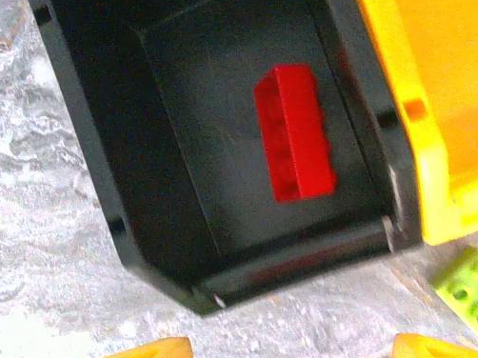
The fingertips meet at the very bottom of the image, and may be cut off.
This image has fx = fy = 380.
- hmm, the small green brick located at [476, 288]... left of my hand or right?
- Right.
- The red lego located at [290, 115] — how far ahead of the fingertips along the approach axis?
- Approximately 114 mm.
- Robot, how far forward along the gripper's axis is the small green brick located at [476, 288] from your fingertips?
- About 84 mm.
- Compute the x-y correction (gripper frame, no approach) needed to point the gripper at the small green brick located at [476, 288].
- Right 93 mm, then down 42 mm.
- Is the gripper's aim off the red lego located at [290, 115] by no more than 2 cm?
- No.
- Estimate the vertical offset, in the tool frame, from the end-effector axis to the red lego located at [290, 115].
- Up 38 mm.
